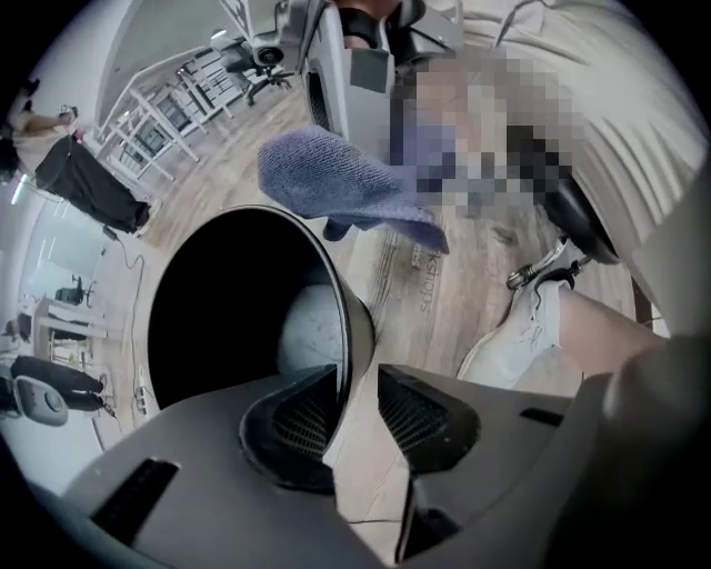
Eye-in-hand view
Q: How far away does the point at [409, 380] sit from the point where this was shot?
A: 0.077 m
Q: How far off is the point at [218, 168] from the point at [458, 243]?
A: 1.136 m
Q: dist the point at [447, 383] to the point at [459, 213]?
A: 0.418 m
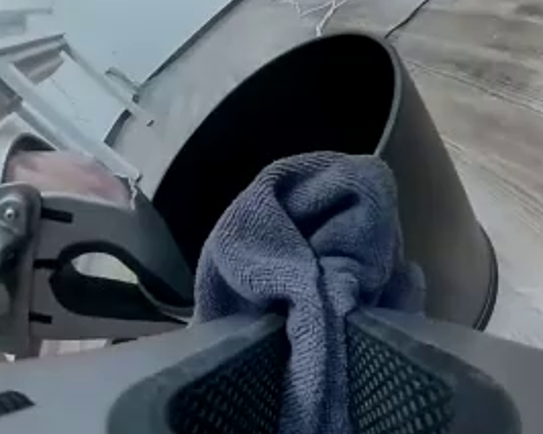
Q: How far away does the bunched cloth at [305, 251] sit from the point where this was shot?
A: 0.103 m
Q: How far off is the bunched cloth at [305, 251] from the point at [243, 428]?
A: 0.059 m
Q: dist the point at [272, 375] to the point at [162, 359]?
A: 0.041 m
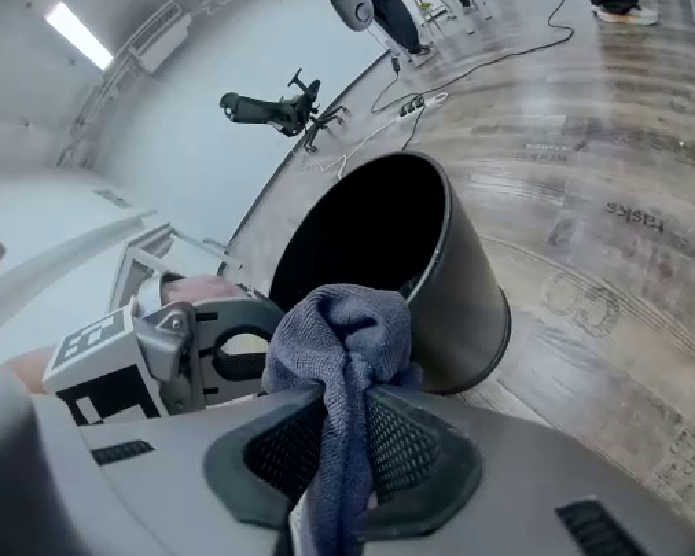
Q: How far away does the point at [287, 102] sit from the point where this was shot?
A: 1.607 m
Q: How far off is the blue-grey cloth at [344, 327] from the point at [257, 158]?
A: 3.595 m
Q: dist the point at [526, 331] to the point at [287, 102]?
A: 2.366 m
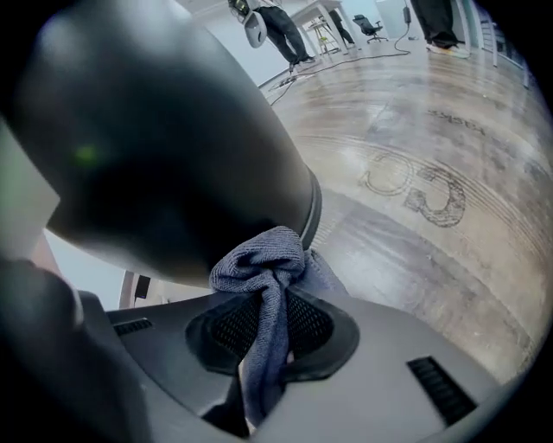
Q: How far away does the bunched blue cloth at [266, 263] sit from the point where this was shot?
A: 0.098 m
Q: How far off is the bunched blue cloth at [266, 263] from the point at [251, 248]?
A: 0.016 m
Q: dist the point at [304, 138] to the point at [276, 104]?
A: 0.479 m
